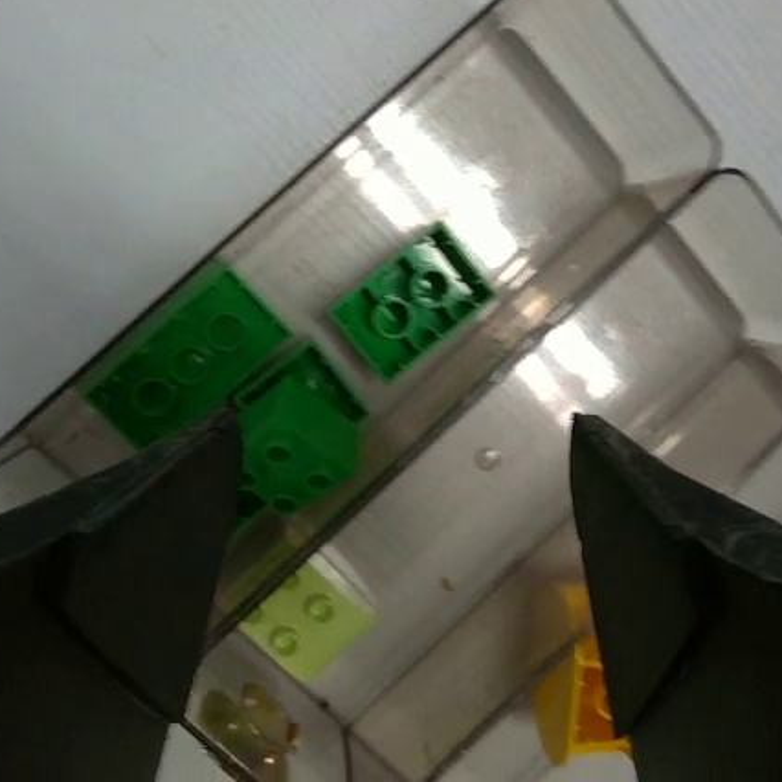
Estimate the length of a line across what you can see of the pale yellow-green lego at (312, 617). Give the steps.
Physical size ≈ 3.2 cm
Opposite edges: (274, 656), (343, 587)
Size in the image = √((343 - 274)² + (656 - 587)²) = 98 px
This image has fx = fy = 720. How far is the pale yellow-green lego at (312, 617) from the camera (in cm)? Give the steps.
Depth = focal length · physical size / size in the image = 720 · 3.2 / 98 = 23.5 cm
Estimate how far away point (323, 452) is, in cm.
21.0
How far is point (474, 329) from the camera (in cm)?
26.6
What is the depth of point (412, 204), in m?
0.258
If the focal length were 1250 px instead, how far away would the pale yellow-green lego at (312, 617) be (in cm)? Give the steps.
Depth = focal length · physical size / size in the image = 1250 · 3.2 / 98 = 40.8 cm
